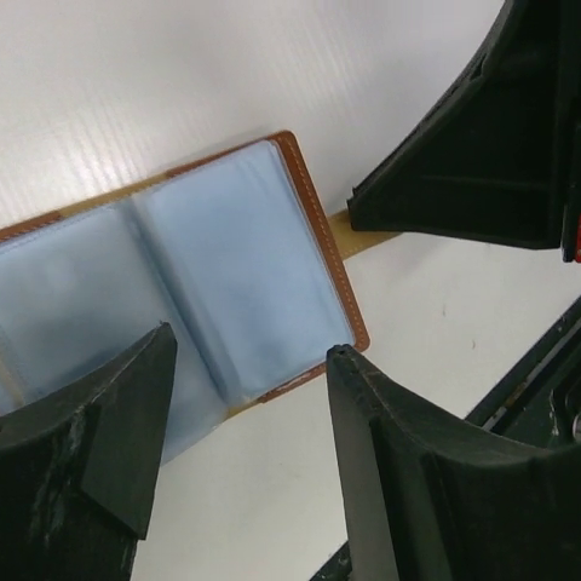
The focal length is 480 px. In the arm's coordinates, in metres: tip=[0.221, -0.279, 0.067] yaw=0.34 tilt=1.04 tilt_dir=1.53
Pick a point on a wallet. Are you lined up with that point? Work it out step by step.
Wallet: at (217, 248)
Where the gripper would land if lowered vertically: (196, 349)
Gap right in the image: about 0.006 m
Gap up in the image: about 0.039 m
Image right, in the arm's axes = (cos(yaw), sin(yaw)) = (cos(0.34), sin(0.34)) = (0.943, 0.333)
Image up, in the arm's axes = (-sin(yaw), cos(yaw)) = (-0.333, 0.943)
Move = gap right * image right + gap up * image up = 0.006 * (0.943, 0.333) + 0.039 * (-0.333, 0.943) = (-0.007, 0.039) m
New position = tip + move = (0.221, -0.279) + (-0.007, 0.039) = (0.214, -0.240) m
Length of the move = sqrt((-0.007)^2 + 0.039^2) = 0.040 m
Lined up (within 0.02 m)? 0.040 >= 0.02, so no
